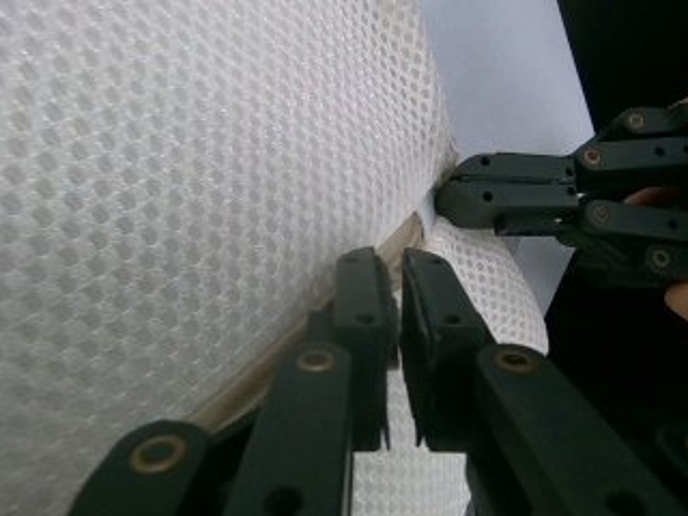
sensor-to-point <151, 121> distance (mm) = 91
point <254, 226> distance from viewpoint (mm) = 106
point <398, 37> distance from lens (mm) = 142
far object point <521, 82> vs point <213, 80> = point <521, 82>
point <246, 228> camera distance (mm) = 105
